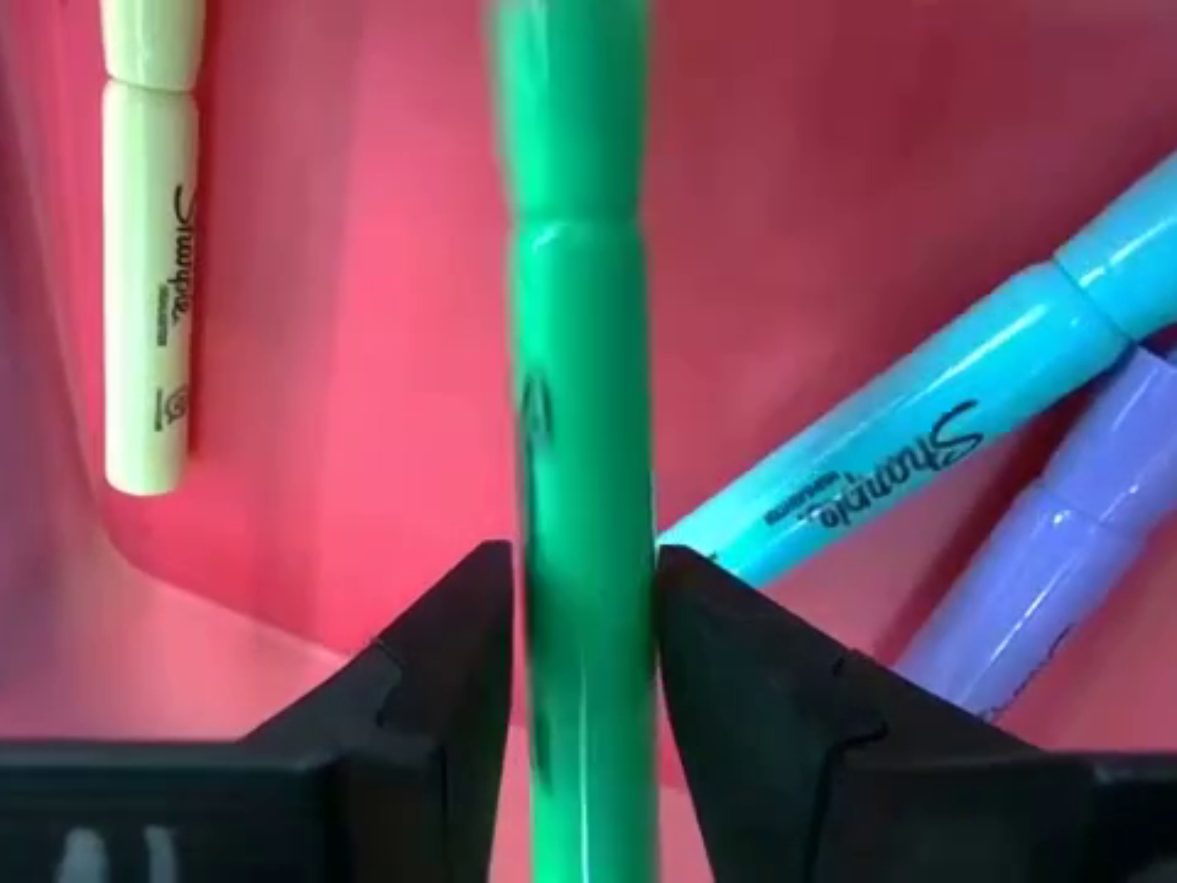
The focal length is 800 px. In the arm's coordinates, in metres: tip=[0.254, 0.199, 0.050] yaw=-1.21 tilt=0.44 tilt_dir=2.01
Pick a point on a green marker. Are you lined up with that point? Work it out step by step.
Green marker: at (579, 369)
Going straight down, the gripper lands at: (599, 588)
Error right in the picture ≈ 0.000 m
Error up in the picture ≈ 0.034 m
Picture right, in the arm's axes = (cos(yaw), sin(yaw)) = (cos(-1.21), sin(-1.21)) = (0.353, -0.936)
Picture up, in the arm's axes = (-sin(yaw), cos(yaw)) = (0.936, 0.353)
Move = error right × picture right + error up × picture up = 0.000 × (0.353, -0.936) + 0.034 × (0.936, 0.353) = (0.032, 0.012) m
New position = tip + move = (0.254, 0.199) + (0.032, 0.012) = (0.286, 0.211) m
Length of the move = √(0.032² + 0.012²) = 0.034 m
Lined up (within 0.02 m)? 0.034 ≥ 0.02, so no
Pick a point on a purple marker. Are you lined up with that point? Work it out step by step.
Purple marker: at (1072, 565)
Going straight down, the gripper lands at: (599, 588)
Error right in the picture ≈ 0.061 m
Error up in the picture ≈ -0.002 m
Picture right, in the arm's axes = (cos(yaw), sin(yaw)) = (cos(-1.21), sin(-1.21)) = (0.353, -0.936)
Picture up, in the arm's axes = (-sin(yaw), cos(yaw)) = (0.936, 0.353)
Move = error right × picture right + error up × picture up = 0.061 × (0.353, -0.936) + (-0.002) × (0.936, 0.353) = (0.020, -0.058) m
New position = tip + move = (0.254, 0.199) + (0.020, -0.058) = (0.274, 0.141) m
Length of the move = √(0.020² + (-0.058)²) = 0.061 m
Lined up (within 0.02 m)? 0.061 ≥ 0.02, so no
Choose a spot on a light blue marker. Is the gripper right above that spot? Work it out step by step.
Light blue marker: at (986, 418)
Going straight down, the gripper lands at: (599, 588)
Error right in the picture ≈ 0.046 m
Error up in the picture ≈ 0.022 m
Picture right, in the arm's axes = (cos(yaw), sin(yaw)) = (cos(-1.21), sin(-1.21)) = (0.353, -0.936)
Picture up, in the arm's axes = (-sin(yaw), cos(yaw)) = (0.936, 0.353)
Move = error right × picture right + error up × picture up = 0.046 × (0.353, -0.936) + 0.022 × (0.936, 0.353) = (0.037, -0.035) m
New position = tip + move = (0.254, 0.199) + (0.037, -0.035) = (0.291, 0.164) m
Length of the move = √(0.037² + (-0.035)²) = 0.051 m
Lined up (within 0.02 m)? 0.051 ≥ 0.02, so no
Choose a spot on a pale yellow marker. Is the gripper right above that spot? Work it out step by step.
Pale yellow marker: at (150, 271)
Going straight down, the gripper lands at: (599, 588)
Error right in the picture ≈ -0.104 m
Error up in the picture ≈ 0.033 m
Picture right, in the arm's axes = (cos(yaw), sin(yaw)) = (cos(-1.21), sin(-1.21)) = (0.353, -0.936)
Picture up, in the arm's axes = (-sin(yaw), cos(yaw)) = (0.936, 0.353)
Move = error right × picture right + error up × picture up = -0.104 × (0.353, -0.936) + 0.033 × (0.936, 0.353) = (-0.006, 0.109) m
New position = tip + move = (0.254, 0.199) + (-0.006, 0.109) = (0.248, 0.308) m
Length of the move = √((-0.006)² + 0.109²) = 0.109 m
Lined up (within 0.02 m)? 0.109 ≥ 0.02, so no
